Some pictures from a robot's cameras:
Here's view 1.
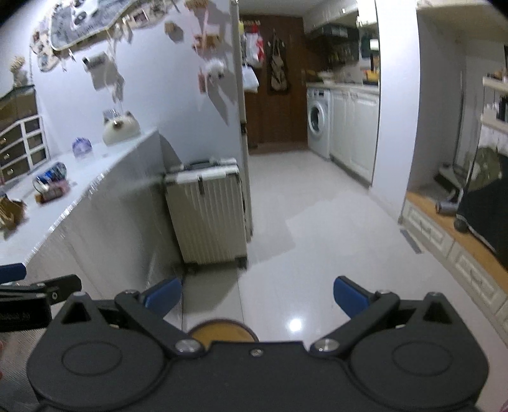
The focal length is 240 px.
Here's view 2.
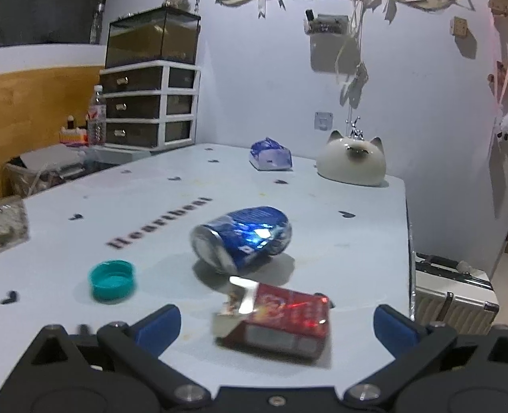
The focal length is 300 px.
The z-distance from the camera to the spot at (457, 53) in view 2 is sixty-two centimetres.
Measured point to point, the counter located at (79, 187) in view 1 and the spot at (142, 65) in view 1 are eighty centimetres apart.
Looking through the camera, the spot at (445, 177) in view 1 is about one hundred twenty-four centimetres away.
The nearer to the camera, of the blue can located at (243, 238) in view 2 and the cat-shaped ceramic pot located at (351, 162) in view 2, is the blue can.
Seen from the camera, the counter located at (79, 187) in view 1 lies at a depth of forty-two centimetres.
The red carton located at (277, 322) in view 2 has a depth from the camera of twenty-one centimetres.
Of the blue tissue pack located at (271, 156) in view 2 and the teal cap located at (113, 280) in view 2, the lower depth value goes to the teal cap.
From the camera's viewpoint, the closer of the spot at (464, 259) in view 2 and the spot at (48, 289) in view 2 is the spot at (48, 289) in view 2.
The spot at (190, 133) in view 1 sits one hundred seven centimetres from the camera.
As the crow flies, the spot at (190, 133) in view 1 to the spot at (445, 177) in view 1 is one hundred sixty-three centimetres.
